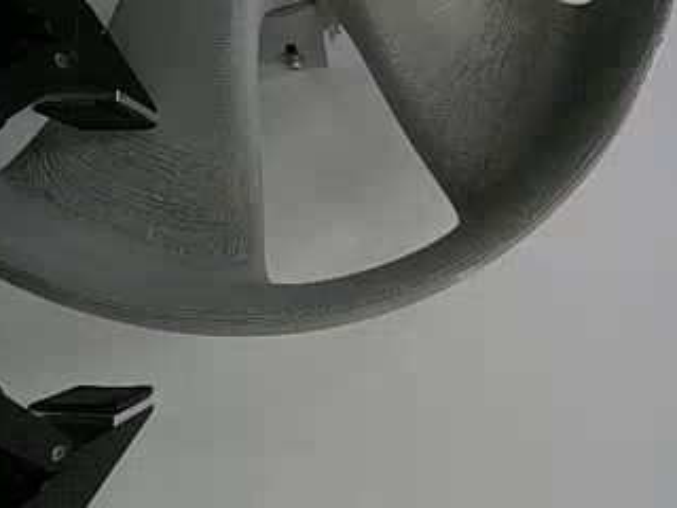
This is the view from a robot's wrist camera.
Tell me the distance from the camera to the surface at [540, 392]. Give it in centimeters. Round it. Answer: 23 centimeters
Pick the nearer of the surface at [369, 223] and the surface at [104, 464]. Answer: The surface at [104, 464]
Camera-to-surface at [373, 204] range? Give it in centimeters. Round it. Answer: 24 centimeters
